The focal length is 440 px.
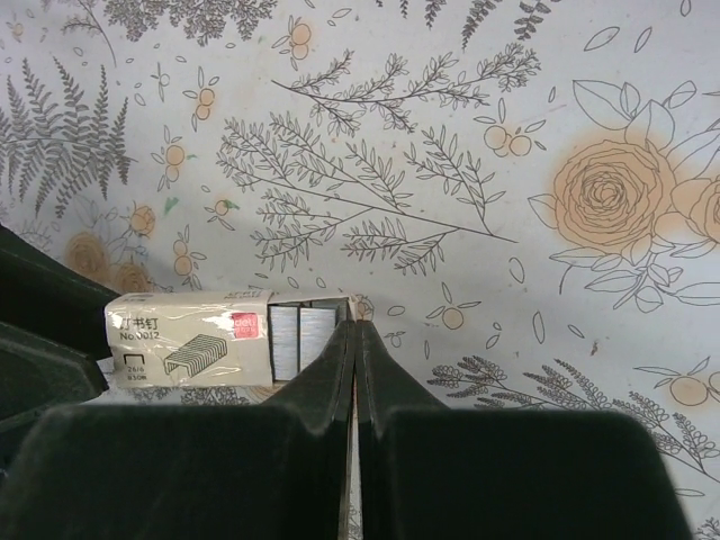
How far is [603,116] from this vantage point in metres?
0.16

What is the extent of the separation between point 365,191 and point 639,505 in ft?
0.59

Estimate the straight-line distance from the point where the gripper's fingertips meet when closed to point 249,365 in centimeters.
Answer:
3.8

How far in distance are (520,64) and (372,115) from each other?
0.208ft

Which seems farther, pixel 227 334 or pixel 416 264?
pixel 416 264

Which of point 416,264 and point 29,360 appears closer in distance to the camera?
point 29,360

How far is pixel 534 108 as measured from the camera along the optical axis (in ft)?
0.56

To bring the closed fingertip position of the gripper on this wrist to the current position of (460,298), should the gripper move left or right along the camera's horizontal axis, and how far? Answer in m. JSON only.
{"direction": "right", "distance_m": 0.044}

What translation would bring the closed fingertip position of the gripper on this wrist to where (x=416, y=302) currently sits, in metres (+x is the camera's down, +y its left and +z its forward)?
(-0.007, -0.026, 0.046)

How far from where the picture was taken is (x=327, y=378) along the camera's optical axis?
3.68 inches

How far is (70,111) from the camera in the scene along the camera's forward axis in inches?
10.63

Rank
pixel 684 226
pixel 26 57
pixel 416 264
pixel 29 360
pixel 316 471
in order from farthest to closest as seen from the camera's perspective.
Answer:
1. pixel 26 57
2. pixel 416 264
3. pixel 684 226
4. pixel 29 360
5. pixel 316 471

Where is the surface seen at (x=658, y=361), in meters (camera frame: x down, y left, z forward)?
(0.032, -0.111, 0.162)

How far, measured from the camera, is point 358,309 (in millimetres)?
207

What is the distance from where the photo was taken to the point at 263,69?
21.6 cm

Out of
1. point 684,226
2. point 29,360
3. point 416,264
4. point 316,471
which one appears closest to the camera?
point 316,471

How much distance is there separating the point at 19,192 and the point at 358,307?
0.839 feet

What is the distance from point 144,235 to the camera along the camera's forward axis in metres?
0.25

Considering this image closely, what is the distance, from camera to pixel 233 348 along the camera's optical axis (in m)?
0.15

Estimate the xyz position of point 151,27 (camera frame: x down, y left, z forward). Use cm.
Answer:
(-13.6, 11.5, 24.1)

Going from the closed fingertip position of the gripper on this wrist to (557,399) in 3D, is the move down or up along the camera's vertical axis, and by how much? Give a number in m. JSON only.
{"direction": "down", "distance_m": 0.031}

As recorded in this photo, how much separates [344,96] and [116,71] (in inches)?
5.83

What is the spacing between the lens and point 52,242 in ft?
0.94

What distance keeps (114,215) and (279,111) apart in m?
0.13

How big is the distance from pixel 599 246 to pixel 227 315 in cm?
13.8

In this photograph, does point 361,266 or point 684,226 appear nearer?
point 684,226

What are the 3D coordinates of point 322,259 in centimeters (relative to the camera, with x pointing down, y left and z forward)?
(-0.7, 1.8, 21.2)
